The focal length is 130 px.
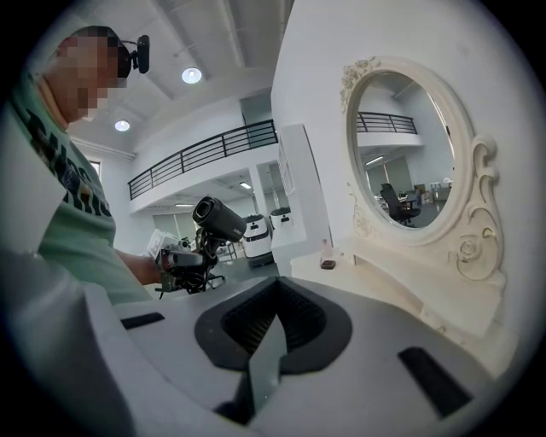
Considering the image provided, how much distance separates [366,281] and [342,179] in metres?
0.59

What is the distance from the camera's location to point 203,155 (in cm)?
337.5

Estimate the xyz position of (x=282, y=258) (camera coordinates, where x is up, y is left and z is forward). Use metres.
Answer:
(-0.428, -0.076, 1.262)

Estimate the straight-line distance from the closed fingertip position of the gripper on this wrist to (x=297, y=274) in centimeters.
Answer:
63.2

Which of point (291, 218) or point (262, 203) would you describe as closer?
point (291, 218)

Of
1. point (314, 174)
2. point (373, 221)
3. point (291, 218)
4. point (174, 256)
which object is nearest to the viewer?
point (174, 256)

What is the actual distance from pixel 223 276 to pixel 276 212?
1.74 metres

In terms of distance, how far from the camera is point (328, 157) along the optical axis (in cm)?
85.1

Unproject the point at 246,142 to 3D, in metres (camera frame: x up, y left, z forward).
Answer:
(2.074, 0.829, 3.349)

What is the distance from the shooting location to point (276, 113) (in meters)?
2.39

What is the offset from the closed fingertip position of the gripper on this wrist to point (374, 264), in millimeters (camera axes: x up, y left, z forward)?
(-130, -384, 295)

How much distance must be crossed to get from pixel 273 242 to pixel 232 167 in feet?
8.95

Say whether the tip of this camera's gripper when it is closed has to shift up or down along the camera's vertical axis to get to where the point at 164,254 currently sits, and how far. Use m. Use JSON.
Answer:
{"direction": "down", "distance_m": 0.042}

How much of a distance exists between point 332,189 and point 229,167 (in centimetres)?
311.1

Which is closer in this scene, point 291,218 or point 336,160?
point 336,160

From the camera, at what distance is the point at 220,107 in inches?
128.85

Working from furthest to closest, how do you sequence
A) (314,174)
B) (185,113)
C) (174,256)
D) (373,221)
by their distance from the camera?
(185,113)
(314,174)
(373,221)
(174,256)

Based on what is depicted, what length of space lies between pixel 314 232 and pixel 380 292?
88.7 cm

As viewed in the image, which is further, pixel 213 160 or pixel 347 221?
pixel 213 160

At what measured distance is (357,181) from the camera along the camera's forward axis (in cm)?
56.4

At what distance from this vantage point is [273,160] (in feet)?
10.75

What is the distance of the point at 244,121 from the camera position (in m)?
3.29

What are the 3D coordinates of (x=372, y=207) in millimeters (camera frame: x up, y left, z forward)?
(37, -449, 515)

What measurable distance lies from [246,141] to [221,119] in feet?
4.08

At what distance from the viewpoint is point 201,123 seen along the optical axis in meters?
3.32

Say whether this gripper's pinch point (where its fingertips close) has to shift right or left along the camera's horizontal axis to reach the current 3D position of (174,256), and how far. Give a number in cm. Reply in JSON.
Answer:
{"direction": "left", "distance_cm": 22.7}

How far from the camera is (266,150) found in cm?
324.6
